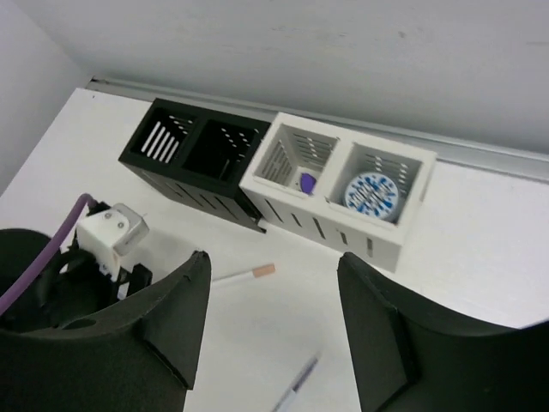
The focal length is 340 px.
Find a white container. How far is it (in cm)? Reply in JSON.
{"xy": [298, 145], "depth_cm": 43.7}
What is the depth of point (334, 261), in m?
0.456
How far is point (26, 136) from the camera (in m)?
0.777
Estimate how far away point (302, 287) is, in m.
0.453
